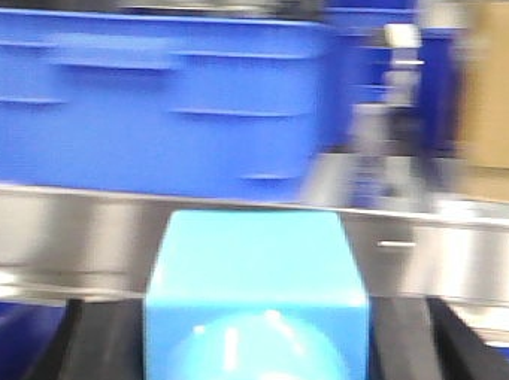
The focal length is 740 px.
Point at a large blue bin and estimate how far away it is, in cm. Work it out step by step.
Location: (151, 105)
Endpoints: (141, 191), (148, 16)
Size in the image = sqrt((148 - 141)^2 + (191 - 16)^2) = 175 px
Real size: about 15.2 cm
Distance from the camera = focal length * real size / size in the image = 740 * 15.2 / 175 = 64.3 cm
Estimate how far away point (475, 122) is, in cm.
69.5
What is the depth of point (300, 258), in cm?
11.0
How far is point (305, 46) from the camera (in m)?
0.62
